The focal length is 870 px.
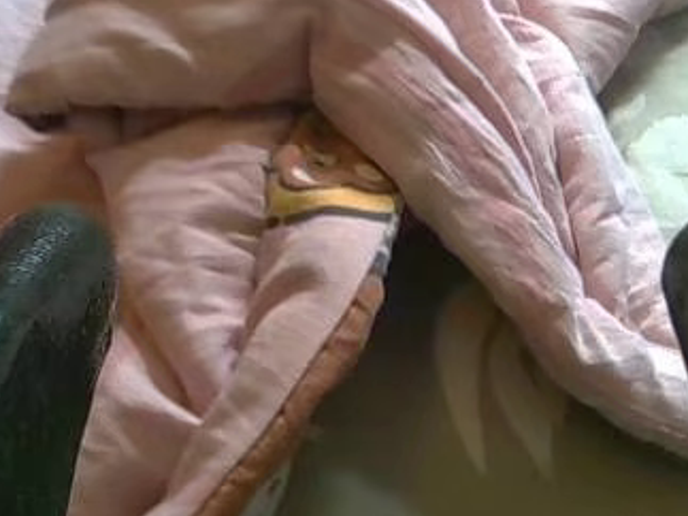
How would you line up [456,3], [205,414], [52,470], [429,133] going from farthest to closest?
[456,3] → [429,133] → [205,414] → [52,470]

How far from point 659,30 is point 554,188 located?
0.20m

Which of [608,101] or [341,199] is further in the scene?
[608,101]

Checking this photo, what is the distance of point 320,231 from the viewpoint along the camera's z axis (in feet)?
0.85

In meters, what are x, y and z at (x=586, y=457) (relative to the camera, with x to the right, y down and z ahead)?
(0.079, 0.065, 0.288)

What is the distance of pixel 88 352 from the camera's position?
0.09 meters

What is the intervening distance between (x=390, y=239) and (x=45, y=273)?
0.19m

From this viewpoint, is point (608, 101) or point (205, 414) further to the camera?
point (608, 101)

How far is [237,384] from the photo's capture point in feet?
0.78

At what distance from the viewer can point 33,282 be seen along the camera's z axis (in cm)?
8.1

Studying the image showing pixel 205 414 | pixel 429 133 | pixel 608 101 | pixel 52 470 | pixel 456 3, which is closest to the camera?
pixel 52 470

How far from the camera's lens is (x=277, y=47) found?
0.964ft

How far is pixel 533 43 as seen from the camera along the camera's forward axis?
377mm

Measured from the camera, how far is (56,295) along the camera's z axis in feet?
0.27

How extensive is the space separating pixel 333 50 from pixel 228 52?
0.04 metres

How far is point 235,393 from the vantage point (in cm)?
23.7

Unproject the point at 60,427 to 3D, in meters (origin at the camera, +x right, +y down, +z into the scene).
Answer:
(-0.027, 0.016, 0.082)

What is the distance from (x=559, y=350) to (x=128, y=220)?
0.14 meters

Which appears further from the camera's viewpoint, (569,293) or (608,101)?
(608,101)

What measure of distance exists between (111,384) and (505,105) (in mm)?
173

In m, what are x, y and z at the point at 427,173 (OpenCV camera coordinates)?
(0.027, -0.027, 0.279)

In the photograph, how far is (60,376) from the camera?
0.08 meters
